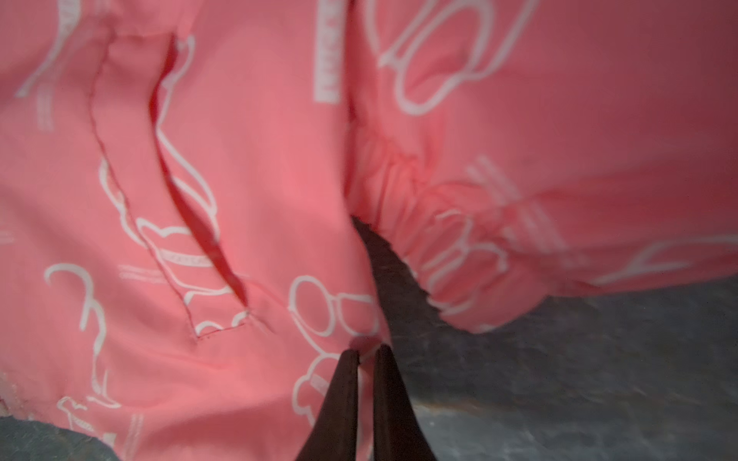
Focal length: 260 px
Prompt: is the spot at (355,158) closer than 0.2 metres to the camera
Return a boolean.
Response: True

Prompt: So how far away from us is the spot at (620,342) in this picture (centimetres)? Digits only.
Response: 8.7

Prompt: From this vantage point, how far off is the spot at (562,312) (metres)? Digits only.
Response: 0.089

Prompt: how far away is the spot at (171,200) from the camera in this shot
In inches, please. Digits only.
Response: 3.4

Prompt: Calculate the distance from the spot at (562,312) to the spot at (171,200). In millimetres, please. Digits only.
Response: 138

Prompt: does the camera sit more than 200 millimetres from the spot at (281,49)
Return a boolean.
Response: False

